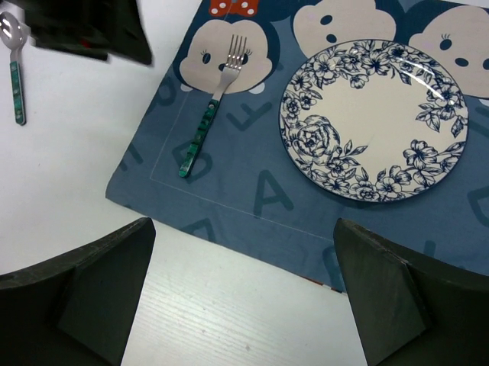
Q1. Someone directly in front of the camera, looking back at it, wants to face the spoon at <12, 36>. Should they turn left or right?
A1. right

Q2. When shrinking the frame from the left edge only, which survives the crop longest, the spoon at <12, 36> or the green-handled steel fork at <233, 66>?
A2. the green-handled steel fork

